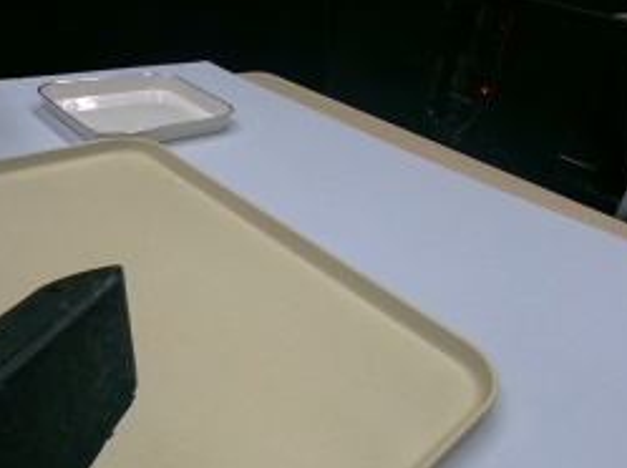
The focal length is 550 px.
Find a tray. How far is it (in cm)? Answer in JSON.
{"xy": [147, 106], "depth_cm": 57.9}
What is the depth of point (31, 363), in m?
0.06
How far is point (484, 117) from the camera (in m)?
2.06
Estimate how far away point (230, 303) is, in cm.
31.9
